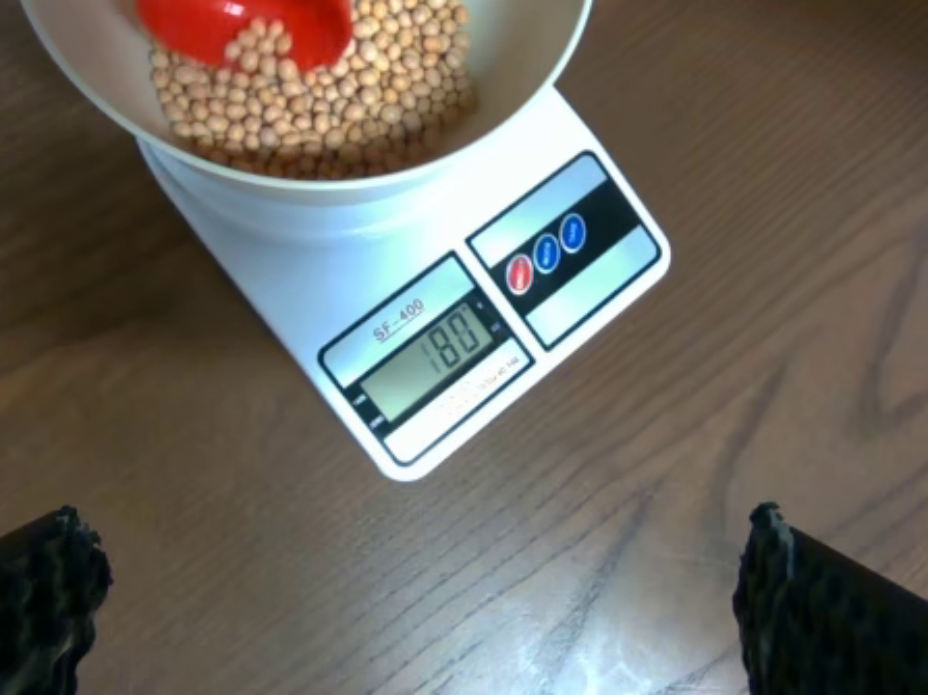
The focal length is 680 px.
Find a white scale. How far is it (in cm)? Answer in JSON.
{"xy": [428, 293], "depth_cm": 26.0}
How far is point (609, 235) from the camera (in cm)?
27.7
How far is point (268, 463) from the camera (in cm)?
26.1
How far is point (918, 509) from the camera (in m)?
0.294
